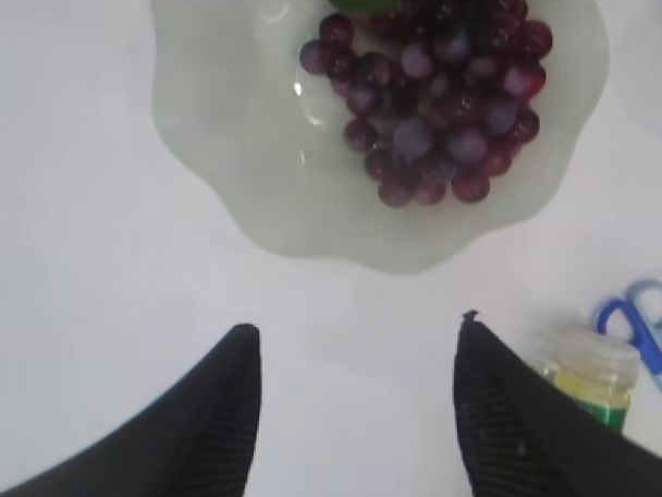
What depth would a depth sensor at the camera report for the grape @ (334, 27) (centimeters)?

27.9

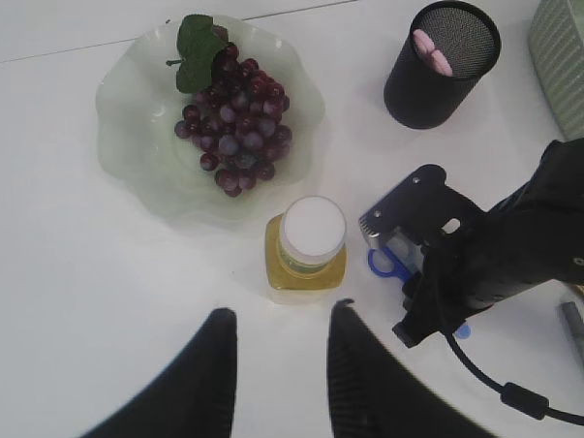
What depth would a depth sensor at the camera report for the pen holder @ (451, 47) (centimeters)?

44.9

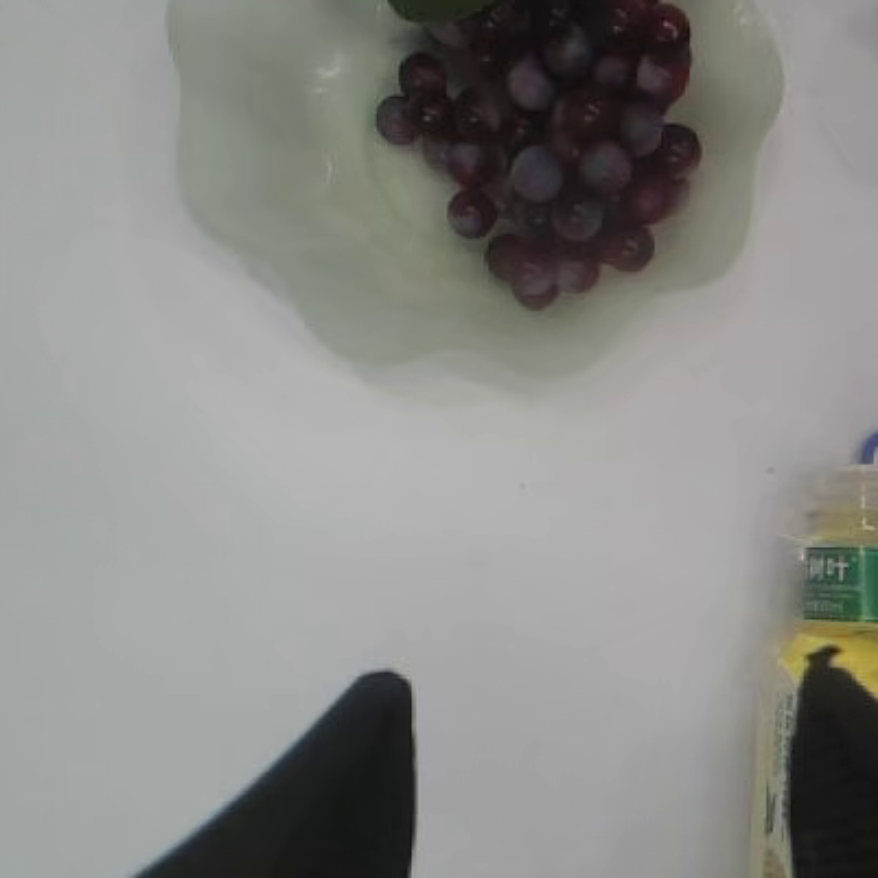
What depth would a depth sensor at the camera report for the bottle @ (859, 552) (centimeters)?

39.4

